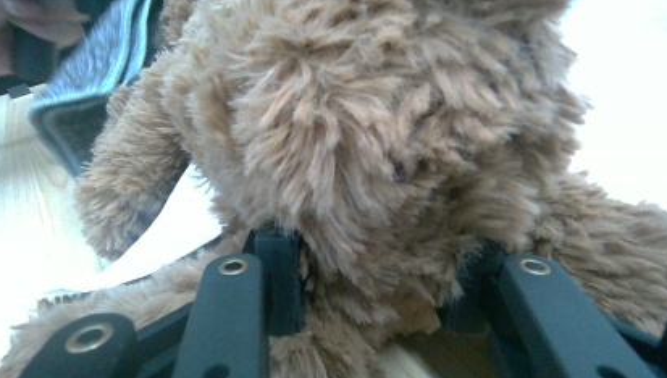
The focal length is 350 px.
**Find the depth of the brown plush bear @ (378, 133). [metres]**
About 0.065 metres.

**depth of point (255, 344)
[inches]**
About 2.0 inches.

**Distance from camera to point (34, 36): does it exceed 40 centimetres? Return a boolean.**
False

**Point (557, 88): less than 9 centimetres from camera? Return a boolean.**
True

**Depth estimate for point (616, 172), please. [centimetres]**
Roughly 19.2 centimetres.

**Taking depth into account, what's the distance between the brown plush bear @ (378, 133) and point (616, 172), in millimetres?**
Straight line: 194 millimetres.

